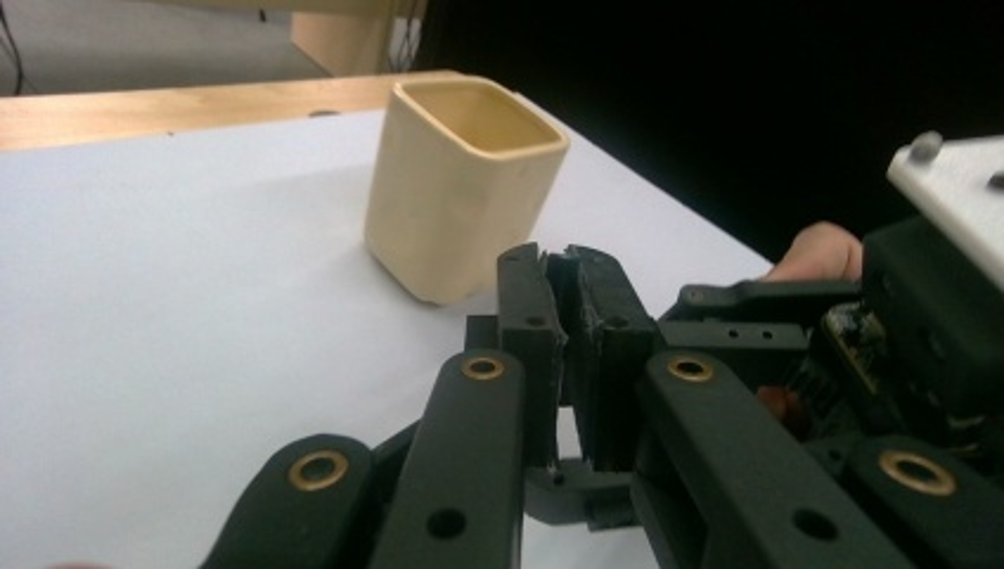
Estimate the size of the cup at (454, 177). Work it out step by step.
True size: about 13.7 cm
Endpoints: (407, 289), (495, 84)
Size in pixels = sqrt((495 - 407)^2 + (289 - 84)^2) = 223 px
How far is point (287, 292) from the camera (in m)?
0.291
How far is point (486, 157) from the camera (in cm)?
24.6
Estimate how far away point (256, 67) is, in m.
1.934
